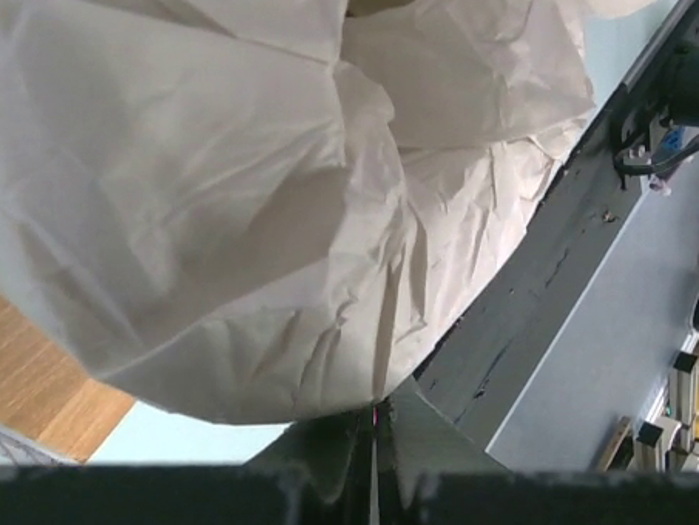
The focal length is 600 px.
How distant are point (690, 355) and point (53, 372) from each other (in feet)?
2.690

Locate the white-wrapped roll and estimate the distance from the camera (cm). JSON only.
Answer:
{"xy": [195, 159], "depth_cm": 6.2}

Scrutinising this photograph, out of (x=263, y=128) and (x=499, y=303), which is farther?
(x=499, y=303)

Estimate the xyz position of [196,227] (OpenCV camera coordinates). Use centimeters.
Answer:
(-1.6, -0.4, 6.6)

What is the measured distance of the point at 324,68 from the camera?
0.064 m

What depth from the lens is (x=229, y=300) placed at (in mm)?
70

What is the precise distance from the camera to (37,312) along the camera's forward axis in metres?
0.072

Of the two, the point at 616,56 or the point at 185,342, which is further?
the point at 616,56

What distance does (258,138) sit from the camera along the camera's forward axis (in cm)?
6.3

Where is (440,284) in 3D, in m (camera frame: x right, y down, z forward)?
(0.014, 0.003, 0.091)

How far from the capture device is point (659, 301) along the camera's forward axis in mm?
644

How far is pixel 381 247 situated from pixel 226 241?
0.020 metres

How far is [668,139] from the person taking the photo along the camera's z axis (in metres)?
0.498

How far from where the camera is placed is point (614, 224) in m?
0.482

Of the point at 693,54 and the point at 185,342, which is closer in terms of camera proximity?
the point at 185,342

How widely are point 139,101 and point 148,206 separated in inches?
0.42

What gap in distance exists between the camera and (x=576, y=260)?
0.442m

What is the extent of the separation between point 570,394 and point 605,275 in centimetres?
10.9
